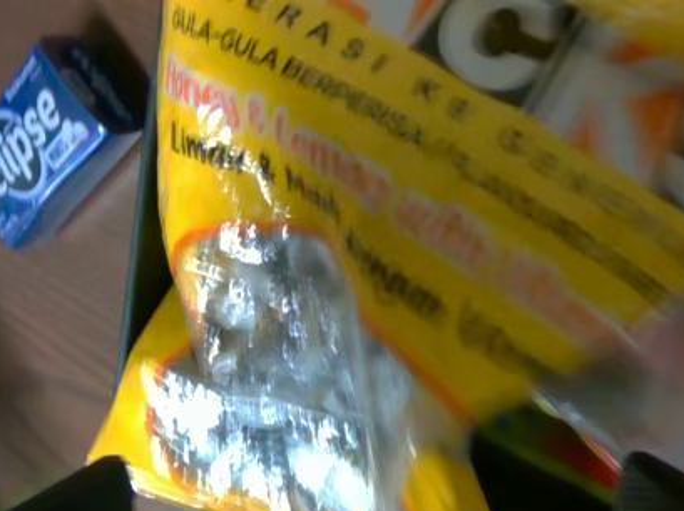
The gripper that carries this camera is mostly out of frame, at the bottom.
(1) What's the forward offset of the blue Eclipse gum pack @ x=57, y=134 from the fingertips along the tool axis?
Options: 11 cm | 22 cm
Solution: 11 cm
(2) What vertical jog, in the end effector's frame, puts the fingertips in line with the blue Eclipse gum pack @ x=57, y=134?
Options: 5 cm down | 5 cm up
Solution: 5 cm up
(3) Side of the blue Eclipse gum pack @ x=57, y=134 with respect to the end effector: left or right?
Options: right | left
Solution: left
